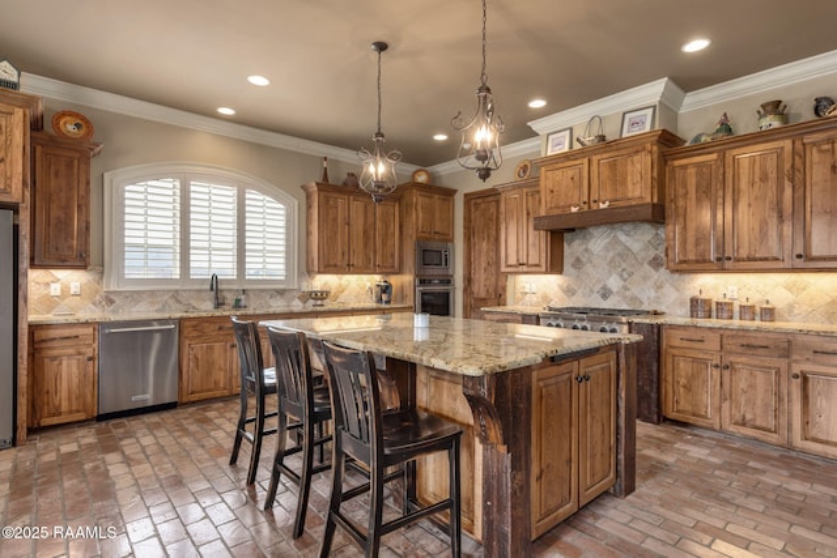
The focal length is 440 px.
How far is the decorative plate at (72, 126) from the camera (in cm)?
394.8
